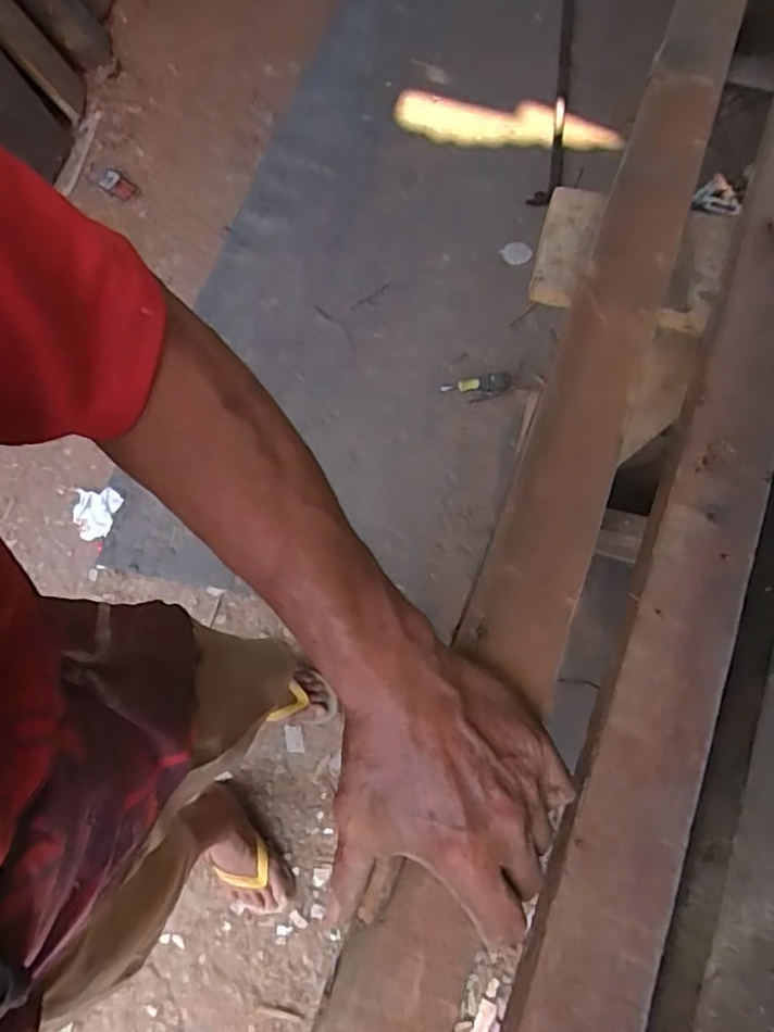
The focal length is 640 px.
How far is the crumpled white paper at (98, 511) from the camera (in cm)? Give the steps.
Edges: (91, 490), (91, 542)
True span parallel to the image plane ≈ 11.0 cm
Apparent span = 542 − 490 = 52 px
Distance = focal length × true span / apparent span = 640 × 11.0 / 52 = 135.4 cm
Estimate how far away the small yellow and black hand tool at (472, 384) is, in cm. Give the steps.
Edges: (439, 388), (513, 381)
True span parallel to the image plane ≈ 16.2 cm
Apparent span = √((513 − 439)² + (388 − 381)²) = 74 px
Distance = focal length × true span / apparent span = 640 × 16.2 / 74 = 140.1 cm
